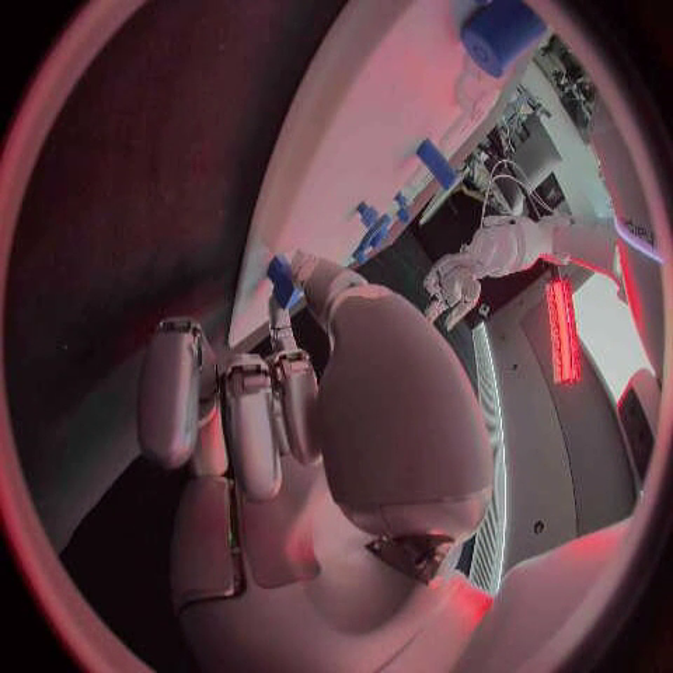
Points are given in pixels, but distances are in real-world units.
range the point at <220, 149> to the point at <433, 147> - 0.15 meters
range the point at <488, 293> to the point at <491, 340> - 0.62 meters
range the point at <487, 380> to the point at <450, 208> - 1.72 meters
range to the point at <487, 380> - 1.58 meters
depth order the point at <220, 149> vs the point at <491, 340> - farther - The point at <491, 340>
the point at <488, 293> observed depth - 2.13 meters
